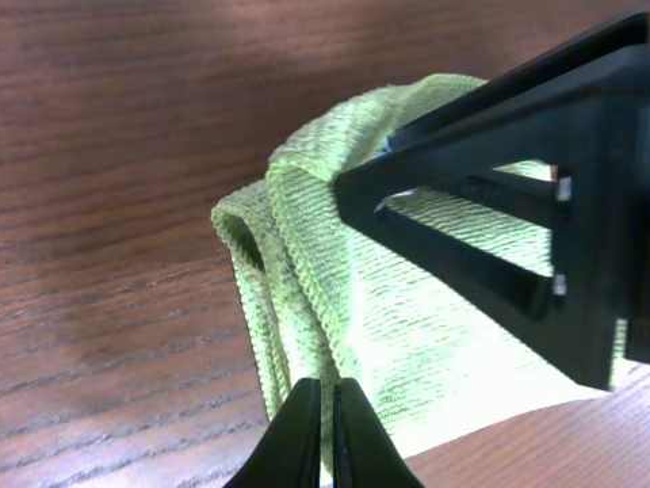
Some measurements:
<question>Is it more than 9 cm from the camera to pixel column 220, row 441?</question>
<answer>Yes.</answer>
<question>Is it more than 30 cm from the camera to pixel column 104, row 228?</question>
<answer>No.</answer>
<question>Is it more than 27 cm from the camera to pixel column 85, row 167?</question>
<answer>No.</answer>
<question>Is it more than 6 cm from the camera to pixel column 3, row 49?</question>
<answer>Yes.</answer>
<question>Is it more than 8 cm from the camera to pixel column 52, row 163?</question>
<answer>Yes.</answer>
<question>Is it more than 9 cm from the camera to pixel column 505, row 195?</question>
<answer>Yes.</answer>
